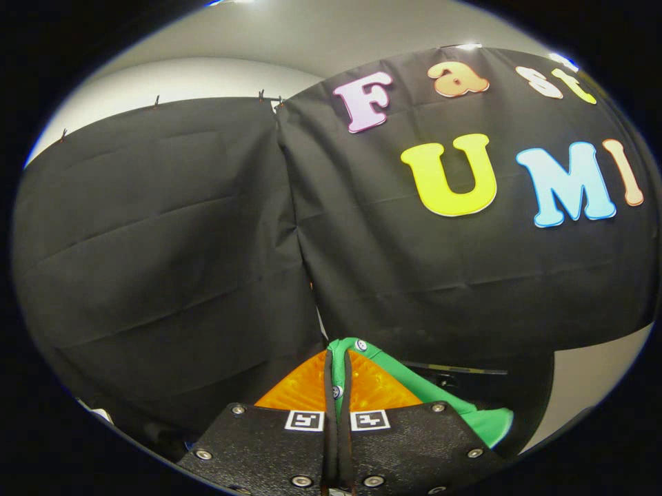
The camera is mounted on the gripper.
Determine the additional camera distance of the surface at (267, 293) over the surface at (162, 303). Report lengths in cm. Leave out the unit. 23.0
What is the direct line distance between the cloth wall @ (171, 241) and the surface at (162, 303)? Report lengths in cm. Leave out the unit. 24.4
Does the camera see the surface at (517, 338) at a greater distance than the surface at (294, 386)? yes
please estimate depth for the cloth wall @ (171, 241)
Report lengths in cm. Leave out the unit. 63.3
Please report the distance between the lens and the surface at (174, 251). Report lengths in cm. Leave out the unit. 63.5
What's the z-distance of the surface at (211, 396) from the camera? Report lengths in cm. Leave out the unit. 59.9
what is distance of the surface at (369, 210) to the camera
Report lengths in cm. Leave out the unit. 83.9
